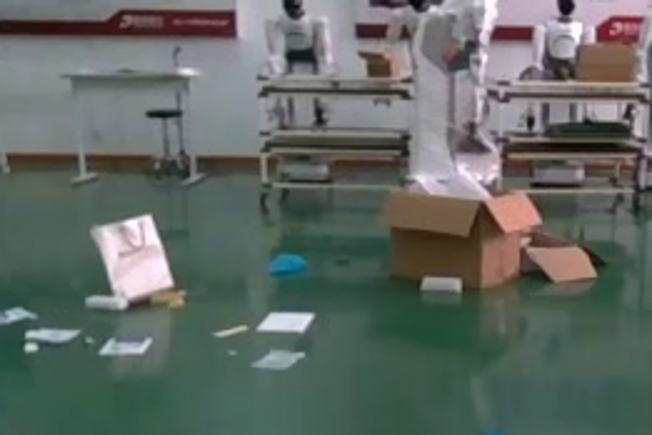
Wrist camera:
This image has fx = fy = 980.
What's your best estimate of how long the cardboard box at pixel (445, 236) is (cm)? Roughly is fine. Number only.
Answer: 63
What's the z-distance of the cardboard box at pixel (445, 236) from the camera (cm)? Roughly is fine. Number only.
Answer: 462
how wide would u say the cardboard box at pixel (445, 236) is
In cm, please. Roughly is fine. Number only.
Answer: 37
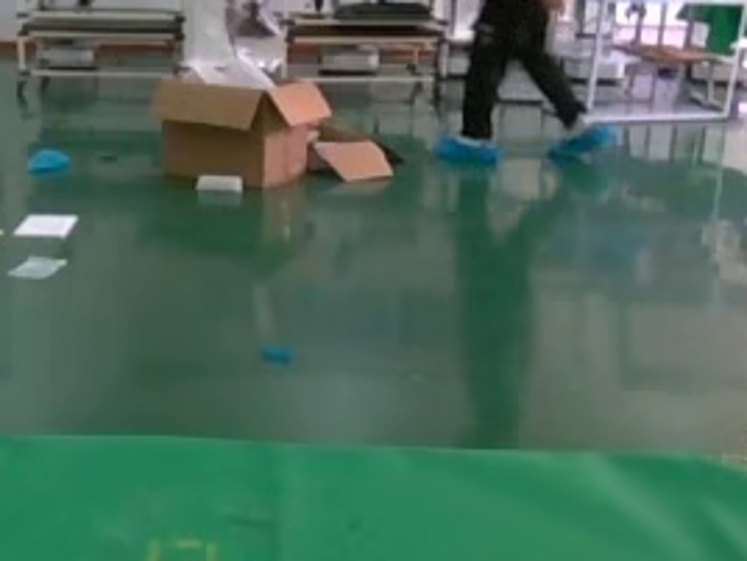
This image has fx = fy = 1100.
What's the z-distance of the cardboard box at pixel (224, 129) from the camera (cm)? Roughly is fine. Number only.
Answer: 463
